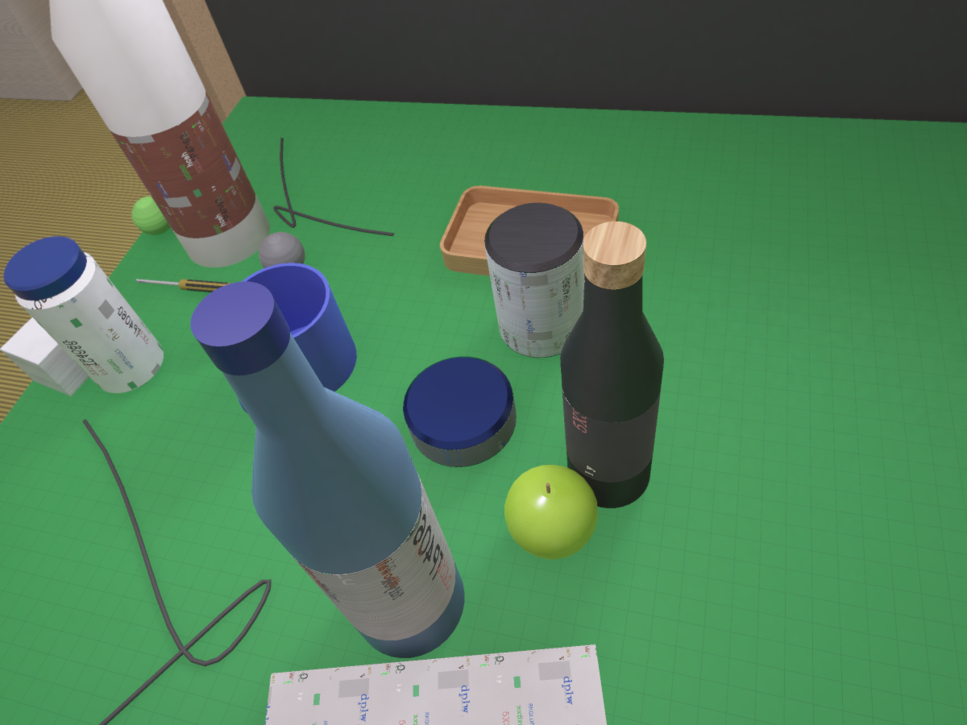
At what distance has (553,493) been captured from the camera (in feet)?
1.51

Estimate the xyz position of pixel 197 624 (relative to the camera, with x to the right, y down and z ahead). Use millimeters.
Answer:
(-199, 182, 500)

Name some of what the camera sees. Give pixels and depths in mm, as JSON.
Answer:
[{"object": "bottle", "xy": [612, 370], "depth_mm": 392}]

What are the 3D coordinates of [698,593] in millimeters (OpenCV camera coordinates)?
(140, 151, 469)

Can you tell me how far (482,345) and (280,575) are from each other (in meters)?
0.24

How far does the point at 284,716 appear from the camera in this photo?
0.44m

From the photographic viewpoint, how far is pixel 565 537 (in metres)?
0.46

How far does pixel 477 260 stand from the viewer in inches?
25.71

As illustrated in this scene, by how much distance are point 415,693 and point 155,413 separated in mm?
339

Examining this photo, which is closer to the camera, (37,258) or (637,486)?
(637,486)

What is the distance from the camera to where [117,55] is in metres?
0.54

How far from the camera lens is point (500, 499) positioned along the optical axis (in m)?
0.53

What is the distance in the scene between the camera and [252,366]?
0.833 feet

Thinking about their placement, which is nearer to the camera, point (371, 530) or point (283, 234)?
point (371, 530)

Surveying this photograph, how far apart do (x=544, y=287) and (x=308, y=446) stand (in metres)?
0.28

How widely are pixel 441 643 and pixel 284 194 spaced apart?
1.685ft

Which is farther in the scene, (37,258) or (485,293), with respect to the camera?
(485,293)

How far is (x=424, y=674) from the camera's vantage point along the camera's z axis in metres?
0.44
